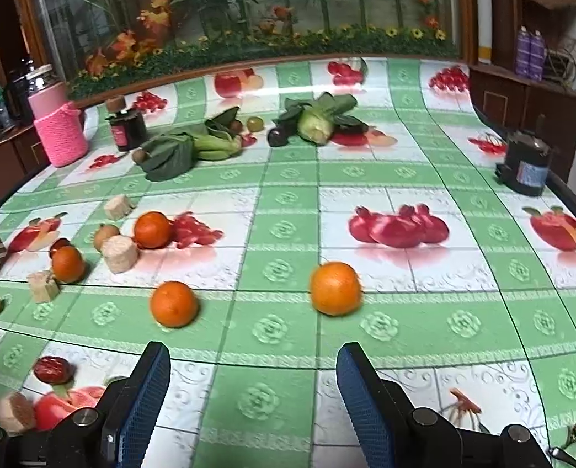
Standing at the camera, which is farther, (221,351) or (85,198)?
(85,198)

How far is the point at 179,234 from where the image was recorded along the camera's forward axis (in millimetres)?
295

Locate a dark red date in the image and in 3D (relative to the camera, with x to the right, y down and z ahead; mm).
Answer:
(54, 370), at (-145, 84, 164)

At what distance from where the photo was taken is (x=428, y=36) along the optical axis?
1.141 m

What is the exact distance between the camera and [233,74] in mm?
572

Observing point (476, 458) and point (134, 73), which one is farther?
point (134, 73)

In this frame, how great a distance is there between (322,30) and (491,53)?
81.6cm

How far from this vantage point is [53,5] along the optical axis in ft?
3.225

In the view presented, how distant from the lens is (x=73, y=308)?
0.229 m

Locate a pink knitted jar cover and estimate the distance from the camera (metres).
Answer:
(59, 131), 0.468 metres

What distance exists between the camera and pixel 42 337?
204mm

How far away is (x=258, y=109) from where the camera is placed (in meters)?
0.571

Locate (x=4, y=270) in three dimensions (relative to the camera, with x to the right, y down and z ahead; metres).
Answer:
(-0.311, 0.033, 0.279)

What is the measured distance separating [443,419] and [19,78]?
5.724 feet

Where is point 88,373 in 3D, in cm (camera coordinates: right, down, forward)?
(-12.7, 8.9, 17.8)

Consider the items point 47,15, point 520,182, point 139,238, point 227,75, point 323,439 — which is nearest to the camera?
point 323,439

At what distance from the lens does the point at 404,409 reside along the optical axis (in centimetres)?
7.9

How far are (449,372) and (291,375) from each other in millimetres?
93

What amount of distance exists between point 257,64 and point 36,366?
1.226 metres
